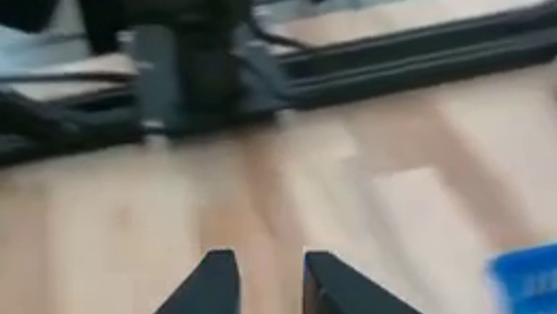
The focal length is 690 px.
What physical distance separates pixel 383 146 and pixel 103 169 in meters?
0.218

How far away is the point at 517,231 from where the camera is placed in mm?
446

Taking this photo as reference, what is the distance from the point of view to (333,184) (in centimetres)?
49.9

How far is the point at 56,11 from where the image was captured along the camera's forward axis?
0.759 feet

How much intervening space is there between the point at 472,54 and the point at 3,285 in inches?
16.52

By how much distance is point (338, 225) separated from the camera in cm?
46.4

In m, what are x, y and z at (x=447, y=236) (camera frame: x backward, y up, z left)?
(-0.449, -0.049, -0.104)

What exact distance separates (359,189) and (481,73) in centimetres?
18.7

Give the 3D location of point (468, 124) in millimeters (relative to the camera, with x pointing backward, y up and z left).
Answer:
(-550, 25, -143)

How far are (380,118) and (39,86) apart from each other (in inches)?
12.79

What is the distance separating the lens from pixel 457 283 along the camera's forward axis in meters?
0.414

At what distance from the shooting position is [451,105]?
1.887ft

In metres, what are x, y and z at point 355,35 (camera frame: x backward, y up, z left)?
(-0.680, 0.118, -0.072)

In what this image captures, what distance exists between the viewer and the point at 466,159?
1.684ft

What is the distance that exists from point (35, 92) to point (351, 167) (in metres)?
0.318

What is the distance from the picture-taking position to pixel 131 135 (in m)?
0.562

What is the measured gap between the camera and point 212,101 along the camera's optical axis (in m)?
0.559
